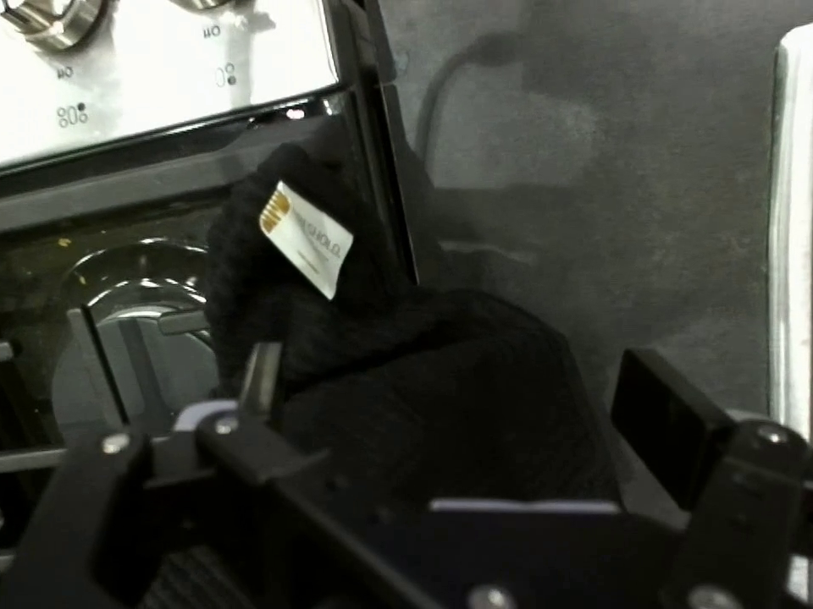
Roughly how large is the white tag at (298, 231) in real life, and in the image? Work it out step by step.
Actual span ≈ 3.7 cm
Edges: (267, 203), (340, 267)
Span in the image = √((340 − 267)² + (267 − 203)²) = 97 px
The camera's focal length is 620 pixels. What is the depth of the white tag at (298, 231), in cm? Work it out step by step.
Depth = focal length × actual span ÷ span in the image = 620 × 3.7 ÷ 97 = 23.6 cm
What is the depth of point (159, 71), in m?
0.26
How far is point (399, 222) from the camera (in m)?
0.35
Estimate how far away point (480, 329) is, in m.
0.26
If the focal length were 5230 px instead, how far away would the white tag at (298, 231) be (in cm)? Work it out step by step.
Depth = focal length × actual span ÷ span in the image = 5230 × 3.7 ÷ 97 = 199.5 cm
